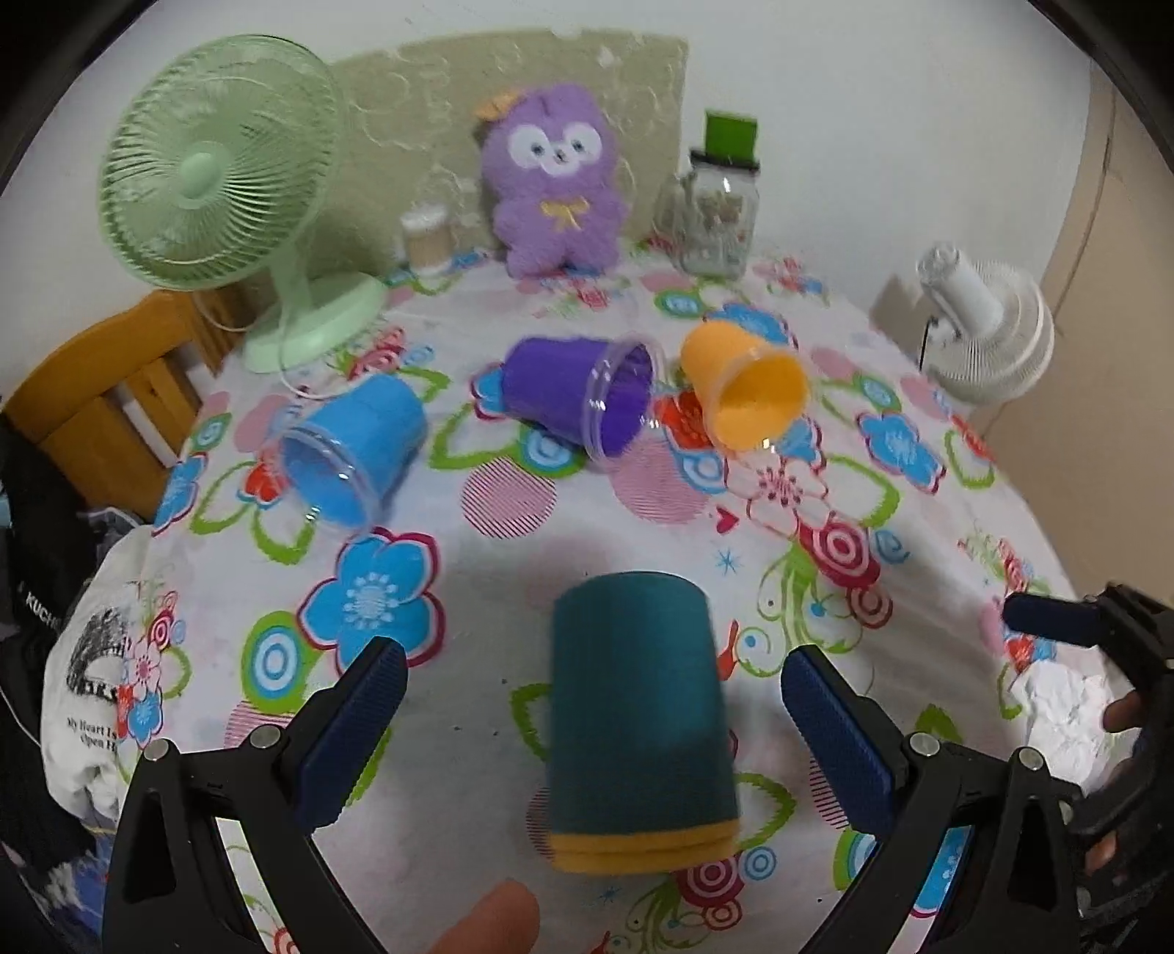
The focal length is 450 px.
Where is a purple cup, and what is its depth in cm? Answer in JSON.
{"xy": [588, 389], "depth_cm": 21.4}
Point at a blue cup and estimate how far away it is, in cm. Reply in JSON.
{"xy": [344, 459], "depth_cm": 19.3}
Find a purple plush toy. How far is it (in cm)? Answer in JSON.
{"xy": [548, 157], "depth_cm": 33.5}
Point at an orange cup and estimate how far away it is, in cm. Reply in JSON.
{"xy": [752, 389], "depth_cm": 27.9}
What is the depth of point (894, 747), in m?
0.063
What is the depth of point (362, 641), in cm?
19.9
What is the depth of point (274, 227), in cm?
22.8
